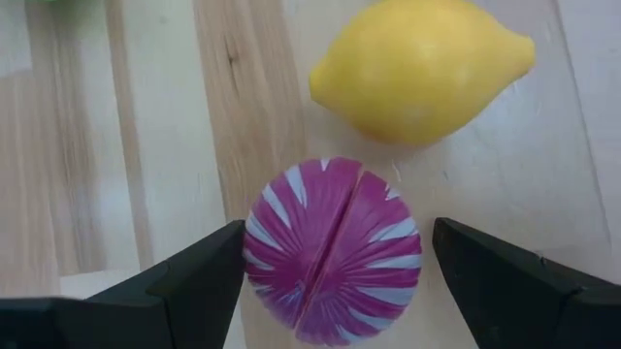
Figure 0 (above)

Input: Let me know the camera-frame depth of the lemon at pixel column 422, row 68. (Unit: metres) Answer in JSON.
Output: {"result_m": 0.079}
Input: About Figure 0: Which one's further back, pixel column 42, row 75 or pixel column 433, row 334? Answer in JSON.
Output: {"result": "pixel column 42, row 75"}
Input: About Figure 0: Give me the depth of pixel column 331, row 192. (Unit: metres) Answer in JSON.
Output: {"result_m": 0.091}
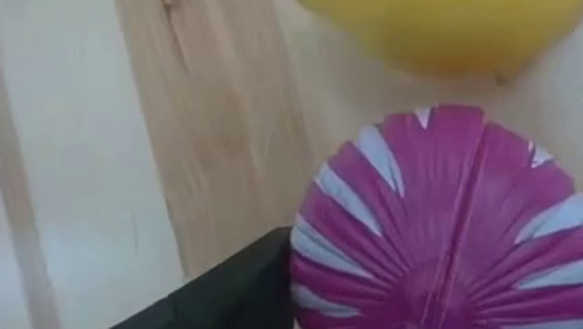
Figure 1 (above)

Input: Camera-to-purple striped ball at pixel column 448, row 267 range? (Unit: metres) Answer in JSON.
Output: {"result_m": 0.079}
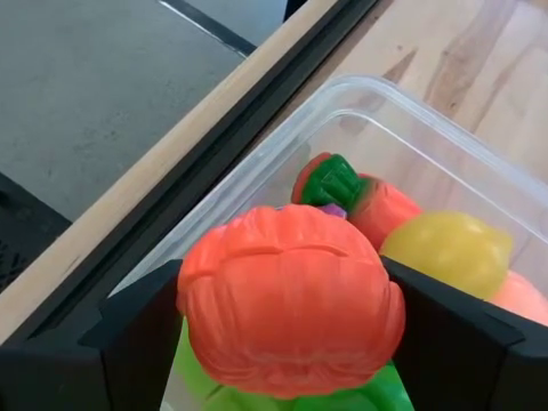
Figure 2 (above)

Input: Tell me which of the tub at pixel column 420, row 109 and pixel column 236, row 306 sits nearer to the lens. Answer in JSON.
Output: {"result": "pixel column 236, row 306"}
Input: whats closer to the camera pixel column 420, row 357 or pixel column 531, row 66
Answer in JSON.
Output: {"result": "pixel column 420, row 357"}
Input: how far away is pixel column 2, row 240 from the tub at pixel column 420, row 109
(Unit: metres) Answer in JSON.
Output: {"result_m": 0.474}
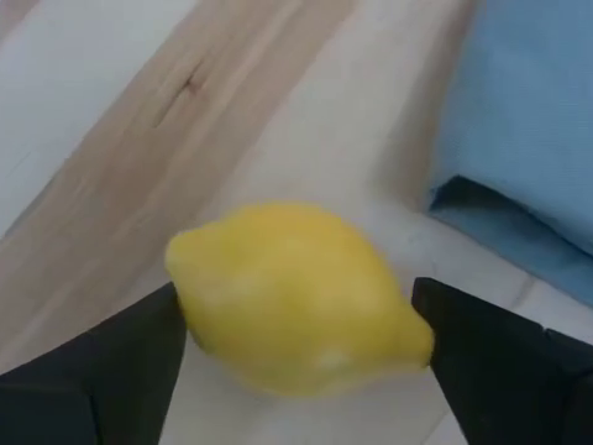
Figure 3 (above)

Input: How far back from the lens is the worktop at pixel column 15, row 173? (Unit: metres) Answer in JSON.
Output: {"result_m": 0.107}
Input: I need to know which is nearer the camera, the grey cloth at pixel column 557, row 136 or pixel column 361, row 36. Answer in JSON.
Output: {"result": "grey cloth at pixel column 557, row 136"}
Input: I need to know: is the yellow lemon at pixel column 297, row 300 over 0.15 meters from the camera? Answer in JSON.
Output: {"result": false}
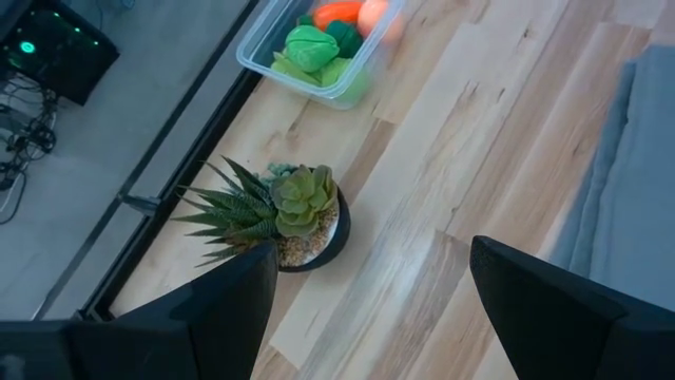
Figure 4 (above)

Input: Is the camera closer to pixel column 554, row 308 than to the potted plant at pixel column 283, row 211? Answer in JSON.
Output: {"result": true}
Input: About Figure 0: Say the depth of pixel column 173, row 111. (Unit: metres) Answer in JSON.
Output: {"result_m": 0.135}
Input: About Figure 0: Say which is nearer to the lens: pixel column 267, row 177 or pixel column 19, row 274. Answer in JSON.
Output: {"result": "pixel column 267, row 177"}
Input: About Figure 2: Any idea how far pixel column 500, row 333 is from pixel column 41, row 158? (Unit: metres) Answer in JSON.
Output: {"result_m": 1.251}
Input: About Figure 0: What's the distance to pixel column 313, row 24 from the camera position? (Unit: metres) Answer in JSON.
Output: {"result_m": 0.124}
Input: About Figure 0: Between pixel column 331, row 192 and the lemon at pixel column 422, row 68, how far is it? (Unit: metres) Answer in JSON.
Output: {"result_m": 0.041}
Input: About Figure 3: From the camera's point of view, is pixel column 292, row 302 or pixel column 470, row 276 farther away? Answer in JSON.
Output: {"result": "pixel column 470, row 276"}
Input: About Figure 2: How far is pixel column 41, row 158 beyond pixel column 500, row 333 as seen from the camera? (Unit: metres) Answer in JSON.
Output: {"result_m": 0.994}
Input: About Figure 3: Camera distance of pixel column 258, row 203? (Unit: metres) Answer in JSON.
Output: {"result_m": 0.117}
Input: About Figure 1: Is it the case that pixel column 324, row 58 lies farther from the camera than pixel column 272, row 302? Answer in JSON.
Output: {"result": true}
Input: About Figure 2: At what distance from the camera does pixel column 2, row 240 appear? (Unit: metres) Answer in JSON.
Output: {"result_m": 0.419}
